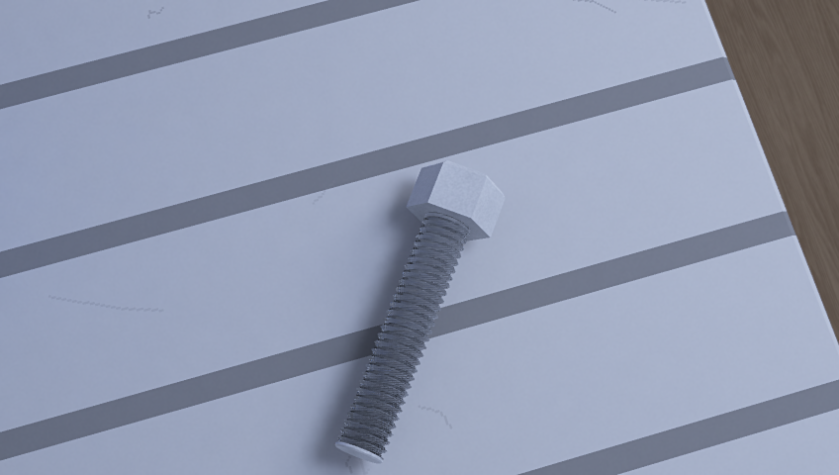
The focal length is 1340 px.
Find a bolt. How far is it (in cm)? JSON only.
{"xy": [445, 227], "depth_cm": 42.1}
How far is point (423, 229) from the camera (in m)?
0.42
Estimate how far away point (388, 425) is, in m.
0.41
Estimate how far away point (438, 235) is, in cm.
42.0
